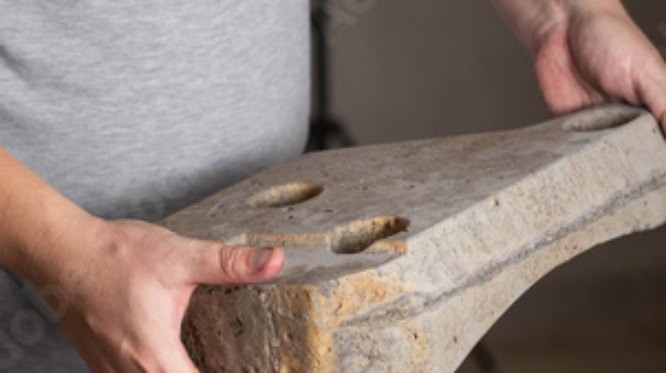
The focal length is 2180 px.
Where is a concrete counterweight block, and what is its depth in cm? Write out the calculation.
Pixel: (406, 261)
Edge pixels: (195, 363), (662, 137)
Size in the image = √((662 - 195)² + (363 - 137)²) = 519 px
Physical size ≈ 33.8 cm
Depth = focal length · physical size / size in the image = 2180 · 33.8 / 519 = 142.0 cm
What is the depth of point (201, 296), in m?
1.346
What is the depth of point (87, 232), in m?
1.376
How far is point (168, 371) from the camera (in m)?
1.347
